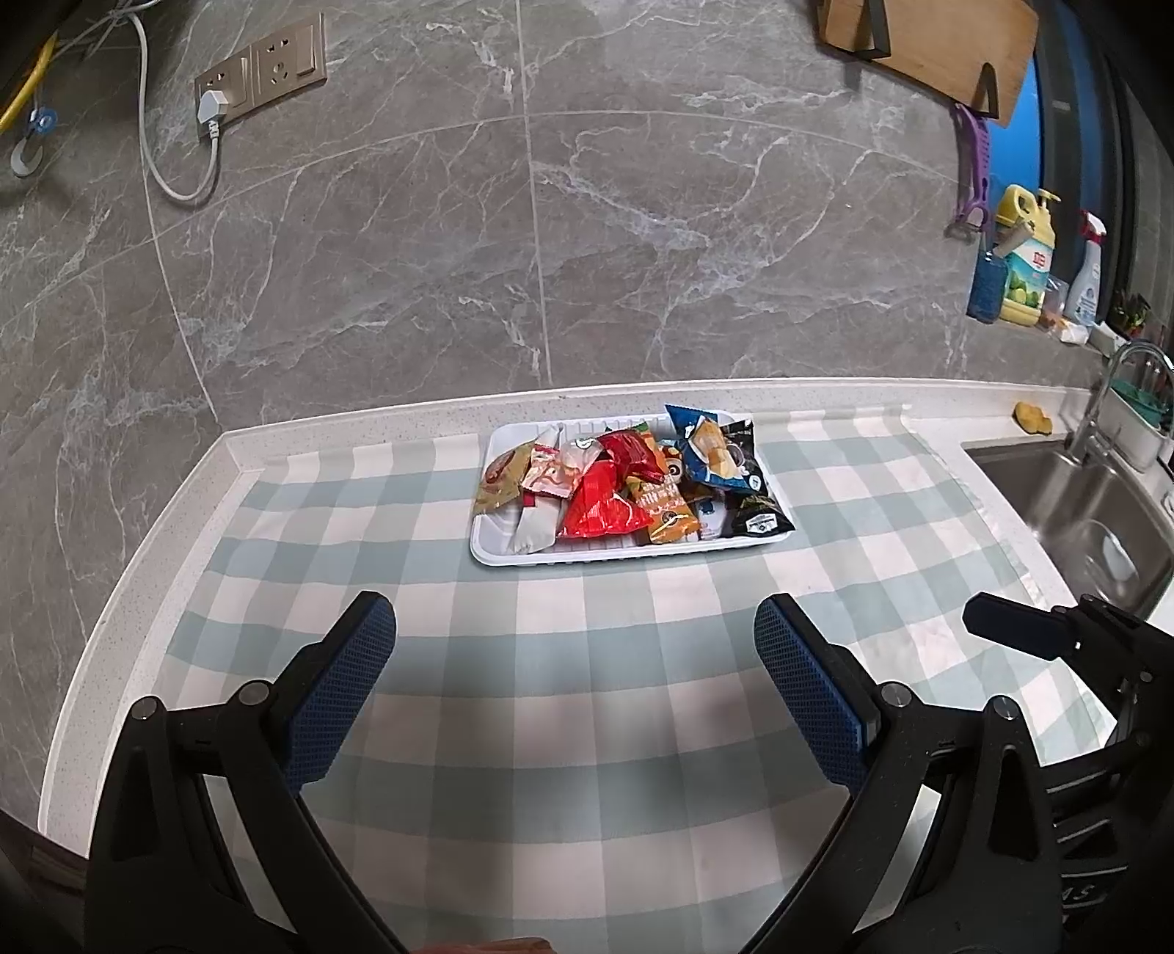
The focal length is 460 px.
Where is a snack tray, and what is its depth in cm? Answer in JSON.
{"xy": [495, 528], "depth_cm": 38.3}
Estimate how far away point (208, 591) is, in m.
0.350
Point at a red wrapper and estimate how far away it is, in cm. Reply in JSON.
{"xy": [596, 511], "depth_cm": 35.8}
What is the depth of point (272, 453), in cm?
51.1
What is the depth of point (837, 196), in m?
0.360
